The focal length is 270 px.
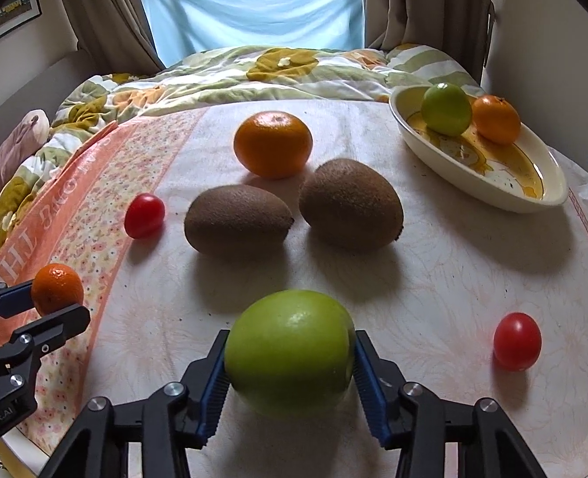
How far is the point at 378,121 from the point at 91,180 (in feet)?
1.07

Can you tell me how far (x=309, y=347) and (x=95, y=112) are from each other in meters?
1.16

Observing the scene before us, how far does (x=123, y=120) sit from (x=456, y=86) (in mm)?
994

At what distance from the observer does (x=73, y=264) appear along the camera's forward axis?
17.4cm

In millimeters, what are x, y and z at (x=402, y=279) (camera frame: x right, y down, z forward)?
(63, 22, 146)

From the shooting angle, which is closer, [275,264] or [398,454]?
[398,454]

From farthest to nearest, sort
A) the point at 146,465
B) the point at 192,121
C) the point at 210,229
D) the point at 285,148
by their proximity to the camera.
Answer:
1. the point at 192,121
2. the point at 285,148
3. the point at 210,229
4. the point at 146,465

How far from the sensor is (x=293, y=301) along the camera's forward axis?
0.308ft

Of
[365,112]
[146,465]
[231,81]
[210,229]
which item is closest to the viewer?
[146,465]

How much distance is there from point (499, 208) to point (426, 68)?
935mm

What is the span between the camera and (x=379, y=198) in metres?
0.14

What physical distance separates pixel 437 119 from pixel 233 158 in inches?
7.61

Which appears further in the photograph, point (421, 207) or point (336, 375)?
point (421, 207)

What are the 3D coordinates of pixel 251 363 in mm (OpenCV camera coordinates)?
(-14, 40, 80)

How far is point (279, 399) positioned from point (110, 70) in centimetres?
174.4

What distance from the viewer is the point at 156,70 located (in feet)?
3.78

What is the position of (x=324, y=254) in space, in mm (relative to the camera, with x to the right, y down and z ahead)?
(18, 9, 160)

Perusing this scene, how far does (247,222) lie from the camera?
5.53 inches

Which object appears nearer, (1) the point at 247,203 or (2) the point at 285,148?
(1) the point at 247,203

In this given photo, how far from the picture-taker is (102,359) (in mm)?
125

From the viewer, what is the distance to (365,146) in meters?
0.23

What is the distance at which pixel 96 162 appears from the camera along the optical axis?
0.27 m

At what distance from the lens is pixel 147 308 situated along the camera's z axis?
14.6 centimetres
